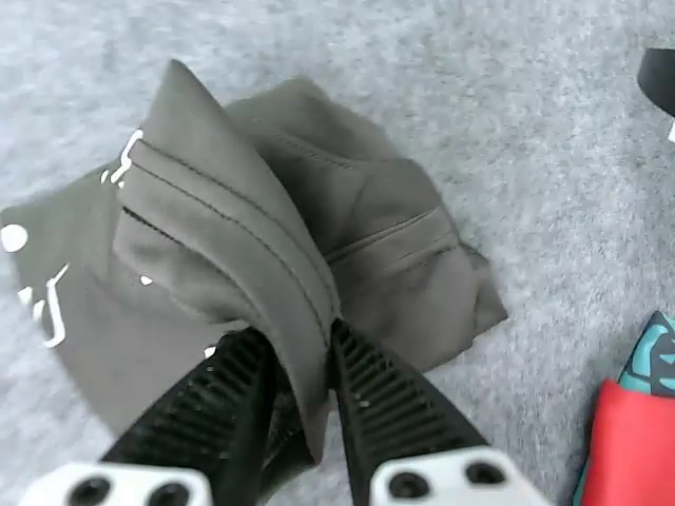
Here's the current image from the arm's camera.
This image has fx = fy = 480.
Distance, the spot at pixel column 110, row 99 to the spot at pixel column 258, row 60?
(a) 2cm
(b) 7cm
(c) 5cm
(d) 3cm
b
Now find how far the spot at pixel column 185, row 356 is from the spot at pixel column 90, row 45.
(a) 30cm
(b) 14cm
b
Can you tell how far the spot at pixel column 110, row 99 is from the camera?
(a) 13cm
(b) 21cm
b
